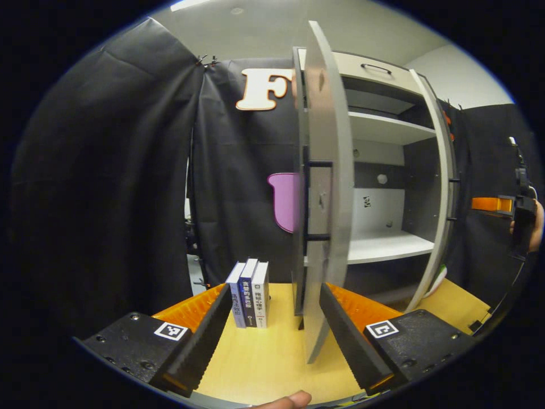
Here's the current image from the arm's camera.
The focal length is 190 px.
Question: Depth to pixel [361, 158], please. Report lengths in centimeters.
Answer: approximately 65.1cm

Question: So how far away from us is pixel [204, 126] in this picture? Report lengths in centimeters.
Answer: approximately 67.6cm

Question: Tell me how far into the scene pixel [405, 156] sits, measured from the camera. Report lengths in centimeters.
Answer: approximately 63.2cm

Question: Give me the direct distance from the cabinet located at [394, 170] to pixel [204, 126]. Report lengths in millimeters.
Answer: approximately 847mm

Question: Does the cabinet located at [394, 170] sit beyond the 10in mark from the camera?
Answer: yes

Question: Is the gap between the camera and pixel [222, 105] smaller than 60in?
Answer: yes

